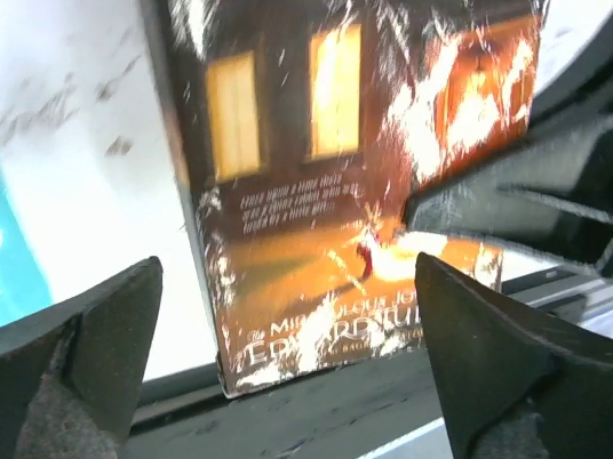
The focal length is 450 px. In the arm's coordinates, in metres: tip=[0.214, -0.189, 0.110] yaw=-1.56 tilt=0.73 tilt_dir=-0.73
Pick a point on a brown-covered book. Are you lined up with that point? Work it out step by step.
Brown-covered book: at (340, 71)
Where the gripper would land if lowered straight down: (268, 254)
Error right in the image ~ 0.020 m
Error up in the image ~ 0.062 m
Image right, in the arm's axes = (cos(yaw), sin(yaw)) = (cos(-1.56), sin(-1.56)) = (0.011, -1.000)
Image up, in the arm's axes = (-sin(yaw), cos(yaw)) = (1.000, 0.011)
Move = error right * image right + error up * image up = 0.020 * (0.011, -1.000) + 0.062 * (1.000, 0.011) = (0.062, -0.019) m
Target = tip + move = (0.214, -0.189) + (0.062, -0.019) = (0.276, -0.208) m
Distance to move = sqrt(0.062**2 + (-0.019)**2) = 0.065 m
Lined up (within 0.02 m)? 0.065 >= 0.02, so no
